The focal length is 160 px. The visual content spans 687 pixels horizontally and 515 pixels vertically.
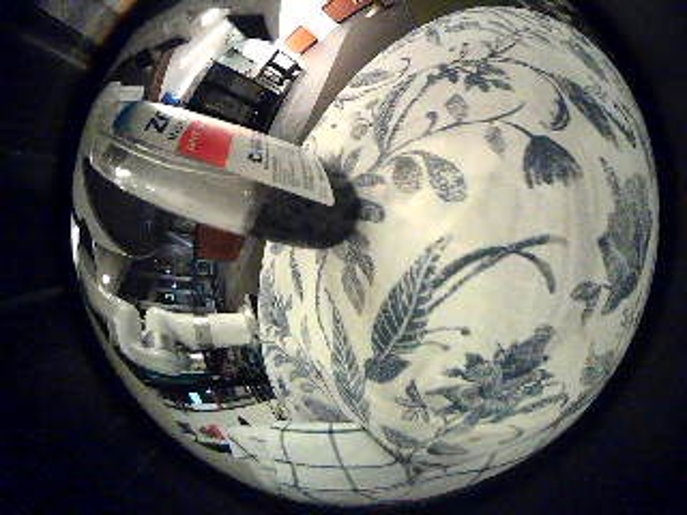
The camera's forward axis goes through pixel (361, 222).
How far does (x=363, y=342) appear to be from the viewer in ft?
0.300

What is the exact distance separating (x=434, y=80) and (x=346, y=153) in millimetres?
92

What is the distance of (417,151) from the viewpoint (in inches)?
3.72

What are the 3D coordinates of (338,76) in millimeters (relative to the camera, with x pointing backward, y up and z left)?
(-1700, 1861, 372)

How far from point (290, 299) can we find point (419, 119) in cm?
19.5

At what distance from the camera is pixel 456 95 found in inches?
3.21

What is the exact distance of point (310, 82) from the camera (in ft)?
7.036

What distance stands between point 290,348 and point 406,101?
260 millimetres

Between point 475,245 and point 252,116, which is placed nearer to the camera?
point 475,245

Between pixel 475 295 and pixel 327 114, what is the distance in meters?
0.206

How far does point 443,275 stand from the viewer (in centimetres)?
7.4

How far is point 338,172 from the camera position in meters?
0.131

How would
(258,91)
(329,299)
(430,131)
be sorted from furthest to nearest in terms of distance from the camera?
(258,91) → (329,299) → (430,131)

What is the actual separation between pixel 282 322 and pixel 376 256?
14.8 centimetres

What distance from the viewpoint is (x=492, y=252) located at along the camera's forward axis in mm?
63

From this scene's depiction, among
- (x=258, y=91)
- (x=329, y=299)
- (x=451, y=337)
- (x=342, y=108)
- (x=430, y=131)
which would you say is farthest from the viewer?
(x=258, y=91)

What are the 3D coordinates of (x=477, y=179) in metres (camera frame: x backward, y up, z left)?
(-0.072, 0.019, -0.058)

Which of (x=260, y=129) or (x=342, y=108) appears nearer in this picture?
(x=342, y=108)

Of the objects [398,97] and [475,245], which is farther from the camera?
[398,97]

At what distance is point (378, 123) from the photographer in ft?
0.380

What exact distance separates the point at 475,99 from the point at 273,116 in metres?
3.953

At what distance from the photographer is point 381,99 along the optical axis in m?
0.119

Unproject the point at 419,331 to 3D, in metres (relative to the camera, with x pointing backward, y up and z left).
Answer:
(-0.075, -0.064, -0.030)
